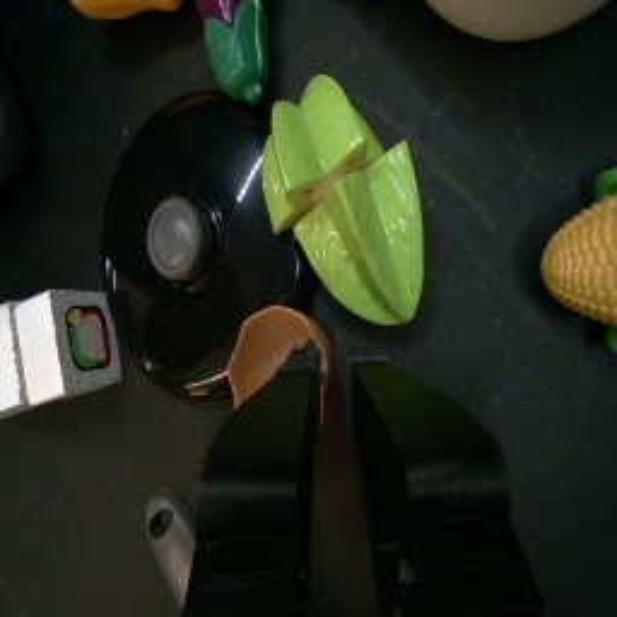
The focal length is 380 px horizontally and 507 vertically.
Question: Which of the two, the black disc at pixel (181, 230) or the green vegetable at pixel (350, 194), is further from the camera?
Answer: The black disc

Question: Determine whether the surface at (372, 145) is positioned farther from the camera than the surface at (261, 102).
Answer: No

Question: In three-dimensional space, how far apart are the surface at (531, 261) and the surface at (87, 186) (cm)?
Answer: 23.0 centimeters

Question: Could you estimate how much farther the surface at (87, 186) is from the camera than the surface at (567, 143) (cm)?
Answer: 5.8 centimeters

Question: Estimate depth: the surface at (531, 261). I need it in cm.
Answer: 15.8 centimeters

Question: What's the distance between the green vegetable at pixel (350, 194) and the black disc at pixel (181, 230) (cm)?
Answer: 7.7 centimeters

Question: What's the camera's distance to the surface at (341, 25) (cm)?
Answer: 18.2 centimeters

